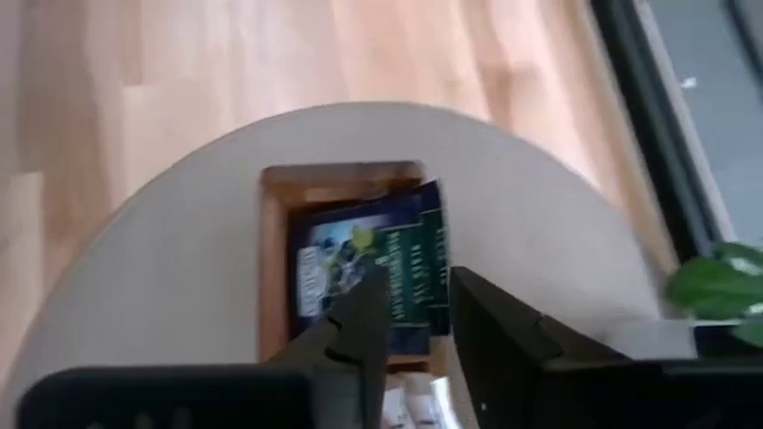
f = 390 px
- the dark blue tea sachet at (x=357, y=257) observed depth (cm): 17.3
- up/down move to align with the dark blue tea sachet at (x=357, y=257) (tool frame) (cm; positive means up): -2.3
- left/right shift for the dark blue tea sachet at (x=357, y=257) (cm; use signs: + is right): -2.4
